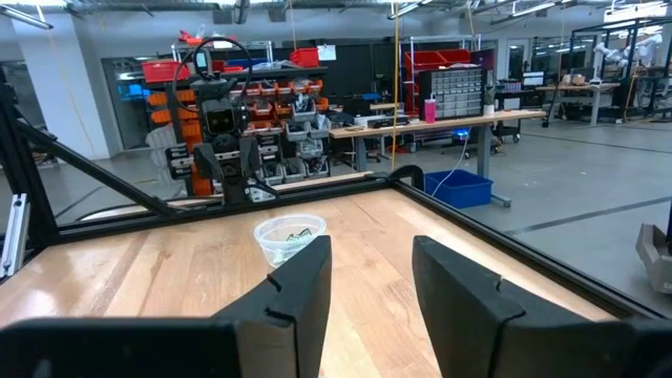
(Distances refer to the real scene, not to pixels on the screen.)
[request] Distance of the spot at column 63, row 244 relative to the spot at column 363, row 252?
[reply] approx 0.58 m
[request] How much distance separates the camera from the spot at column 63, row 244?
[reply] It's roughly 0.65 m from the lens.
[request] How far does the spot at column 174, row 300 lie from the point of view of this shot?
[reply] Maybe 0.44 m.
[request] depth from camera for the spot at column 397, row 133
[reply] Roughly 2.40 m from the viewpoint.
